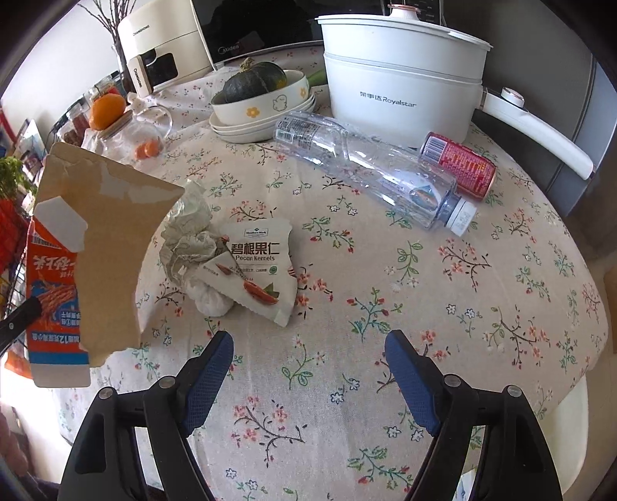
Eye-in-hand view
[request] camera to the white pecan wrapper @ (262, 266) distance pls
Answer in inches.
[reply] ~7.5 inches.
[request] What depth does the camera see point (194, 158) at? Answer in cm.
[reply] ~32.5 centimeters.
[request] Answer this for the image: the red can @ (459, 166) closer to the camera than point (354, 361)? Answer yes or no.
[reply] No.
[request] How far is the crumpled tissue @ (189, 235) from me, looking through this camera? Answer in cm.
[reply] ~18.1 centimeters.
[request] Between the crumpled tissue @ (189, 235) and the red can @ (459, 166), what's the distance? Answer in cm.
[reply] ~26.7 centimeters.
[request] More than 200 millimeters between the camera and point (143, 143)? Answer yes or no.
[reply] Yes.
